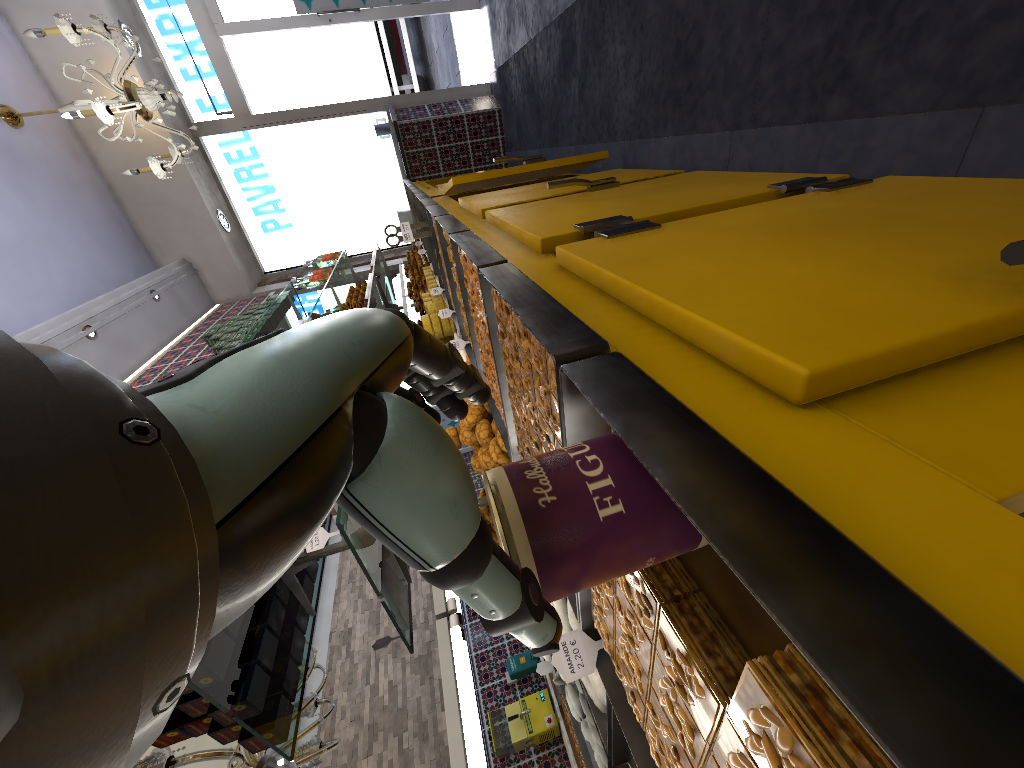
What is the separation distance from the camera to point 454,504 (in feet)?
0.314

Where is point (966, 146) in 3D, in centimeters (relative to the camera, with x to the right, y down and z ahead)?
(84.7, -44.3, 72.1)

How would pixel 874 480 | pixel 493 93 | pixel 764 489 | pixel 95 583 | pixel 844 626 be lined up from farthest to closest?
1. pixel 493 93
2. pixel 874 480
3. pixel 764 489
4. pixel 844 626
5. pixel 95 583

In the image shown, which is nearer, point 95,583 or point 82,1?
point 95,583

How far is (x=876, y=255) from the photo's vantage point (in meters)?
0.389

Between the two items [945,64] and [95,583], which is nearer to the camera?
[95,583]

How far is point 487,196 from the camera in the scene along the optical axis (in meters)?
1.348

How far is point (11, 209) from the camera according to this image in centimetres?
204.6

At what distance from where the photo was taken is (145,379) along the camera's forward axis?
2135 millimetres

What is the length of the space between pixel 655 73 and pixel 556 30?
1.001 m

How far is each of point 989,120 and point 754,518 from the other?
106.3cm

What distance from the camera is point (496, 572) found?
0.368 ft

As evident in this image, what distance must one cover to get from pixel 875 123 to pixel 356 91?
6.906m

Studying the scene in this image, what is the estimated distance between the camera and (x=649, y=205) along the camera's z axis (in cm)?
78.7

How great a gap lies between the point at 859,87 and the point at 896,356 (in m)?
1.012

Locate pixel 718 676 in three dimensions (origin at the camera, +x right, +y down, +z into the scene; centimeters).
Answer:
(10.8, 15.3, 20.2)

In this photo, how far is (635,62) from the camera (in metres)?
1.532

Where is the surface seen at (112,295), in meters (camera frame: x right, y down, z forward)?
(-2.355, -0.522, 2.280)

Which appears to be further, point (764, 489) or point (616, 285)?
point (616, 285)

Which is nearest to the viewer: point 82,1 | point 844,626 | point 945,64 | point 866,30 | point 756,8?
point 844,626

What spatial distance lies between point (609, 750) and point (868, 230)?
80.4 centimetres

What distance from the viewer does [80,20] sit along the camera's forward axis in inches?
94.07

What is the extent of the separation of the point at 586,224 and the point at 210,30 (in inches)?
153.83
